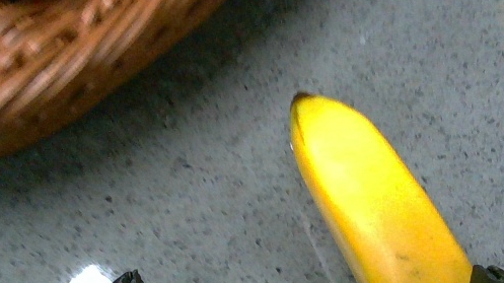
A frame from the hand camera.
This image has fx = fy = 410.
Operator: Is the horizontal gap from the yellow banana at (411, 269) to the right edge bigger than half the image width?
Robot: no
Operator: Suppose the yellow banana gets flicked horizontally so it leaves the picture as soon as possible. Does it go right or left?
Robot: right
